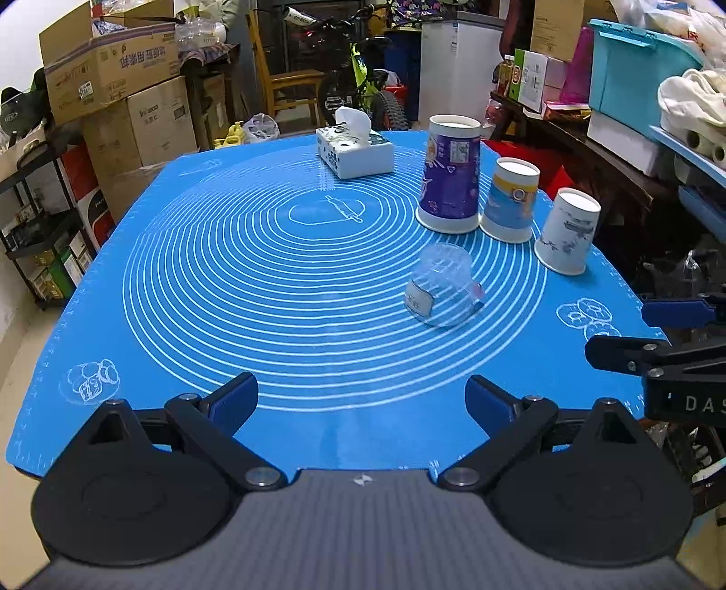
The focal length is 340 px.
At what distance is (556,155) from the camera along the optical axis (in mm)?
949

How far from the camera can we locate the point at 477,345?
0.264m

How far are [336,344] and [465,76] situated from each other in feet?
4.978

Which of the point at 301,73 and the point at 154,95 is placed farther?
the point at 301,73

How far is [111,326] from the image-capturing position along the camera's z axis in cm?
28.0

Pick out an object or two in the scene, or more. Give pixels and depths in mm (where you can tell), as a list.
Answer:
- bicycle (363,90): 1113 mm
- blue mat (254,272): 335 mm
- tissue box (355,147): 459 mm
- shelf (40,236)
- clear plastic cup (442,287)

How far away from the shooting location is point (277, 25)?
2.169 metres

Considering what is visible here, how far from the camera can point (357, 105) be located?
1.167 meters

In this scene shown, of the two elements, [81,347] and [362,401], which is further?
[81,347]

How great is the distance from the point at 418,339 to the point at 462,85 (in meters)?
1.494

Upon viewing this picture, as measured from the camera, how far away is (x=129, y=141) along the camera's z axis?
800mm

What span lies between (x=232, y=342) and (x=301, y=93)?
2415 mm

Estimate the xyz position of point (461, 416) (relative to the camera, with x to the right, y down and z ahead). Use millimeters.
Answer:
(68, 84, 219)

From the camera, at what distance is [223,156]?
60.7 cm

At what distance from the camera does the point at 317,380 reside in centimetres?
24.5

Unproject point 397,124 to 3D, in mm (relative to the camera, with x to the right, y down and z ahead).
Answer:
(90, -457, 819)

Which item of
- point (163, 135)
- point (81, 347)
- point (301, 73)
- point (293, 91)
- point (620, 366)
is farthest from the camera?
point (293, 91)

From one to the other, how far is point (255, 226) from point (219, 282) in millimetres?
105
